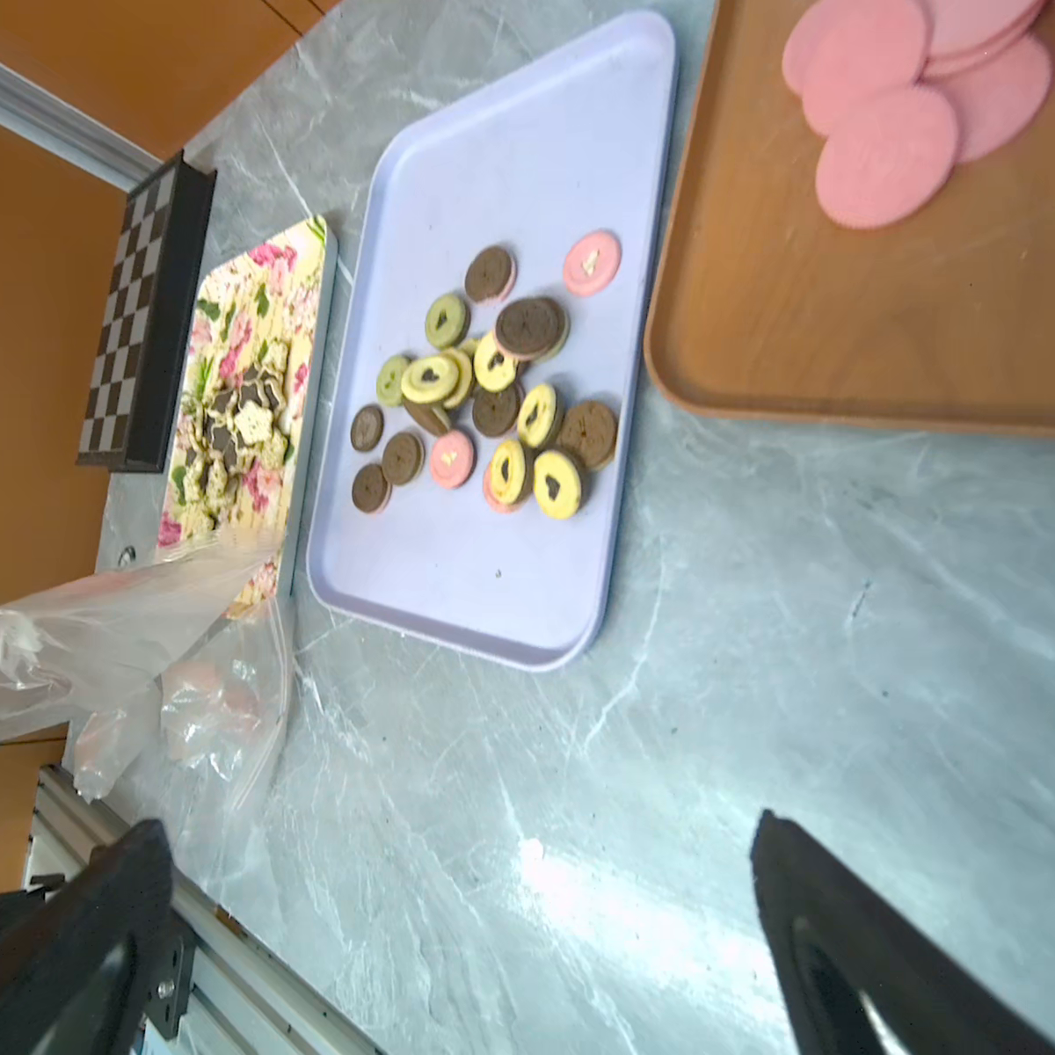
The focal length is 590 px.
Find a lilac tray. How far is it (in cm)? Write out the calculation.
Location: (531, 166)
Edge pixels: (445, 644), (537, 60)
Apparent size = √((537 - 445)² + (644 - 60)²) = 591 px
Real size ≈ 31.5 cm
Distance from the camera = focal length × real size / apparent size = 590 × 31.5 / 591 = 31.4 cm
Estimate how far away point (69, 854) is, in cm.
62.5
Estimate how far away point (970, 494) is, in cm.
19.3
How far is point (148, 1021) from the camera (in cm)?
46.4
